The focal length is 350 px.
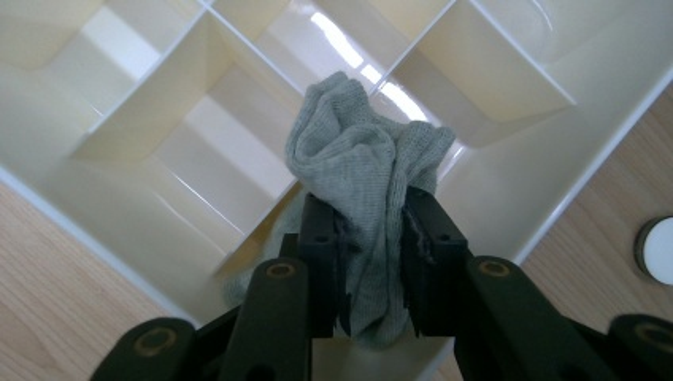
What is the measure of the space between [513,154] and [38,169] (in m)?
0.154

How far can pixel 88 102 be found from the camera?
0.492 feet

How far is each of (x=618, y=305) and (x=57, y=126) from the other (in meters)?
0.268

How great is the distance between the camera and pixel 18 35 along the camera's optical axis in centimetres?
13.0

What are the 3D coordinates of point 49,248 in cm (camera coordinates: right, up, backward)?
(-12.7, -2.6, -15.3)

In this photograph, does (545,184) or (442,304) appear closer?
(442,304)

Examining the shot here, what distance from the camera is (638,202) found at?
180 mm

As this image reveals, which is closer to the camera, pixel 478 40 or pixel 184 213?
pixel 478 40

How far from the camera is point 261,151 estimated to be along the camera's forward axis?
0.520 ft

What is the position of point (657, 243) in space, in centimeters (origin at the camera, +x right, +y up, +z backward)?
(16.5, -2.7, -17.6)

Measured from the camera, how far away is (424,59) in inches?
6.44

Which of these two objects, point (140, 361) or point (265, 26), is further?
point (265, 26)

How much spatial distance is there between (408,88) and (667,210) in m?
0.153

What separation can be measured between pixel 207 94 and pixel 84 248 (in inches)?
3.49

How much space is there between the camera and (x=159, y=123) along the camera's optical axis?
14.0 centimetres

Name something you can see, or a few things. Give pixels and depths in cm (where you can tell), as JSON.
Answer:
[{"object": "small round disc", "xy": [656, 251], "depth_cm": 17.6}, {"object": "white divided tray", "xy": [149, 230], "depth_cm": 11.2}, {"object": "bunched grey knitted cloth", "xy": [365, 170]}]

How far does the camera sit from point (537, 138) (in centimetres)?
12.8

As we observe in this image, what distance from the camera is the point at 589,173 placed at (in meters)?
0.093
